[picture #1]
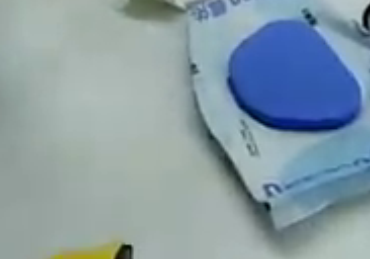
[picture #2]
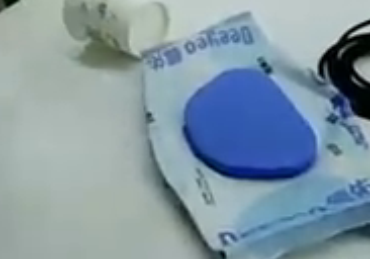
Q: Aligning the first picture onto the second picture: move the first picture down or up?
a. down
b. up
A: a
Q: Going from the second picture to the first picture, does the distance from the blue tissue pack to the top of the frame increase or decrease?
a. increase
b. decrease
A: b
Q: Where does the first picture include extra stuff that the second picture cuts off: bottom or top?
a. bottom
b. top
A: a
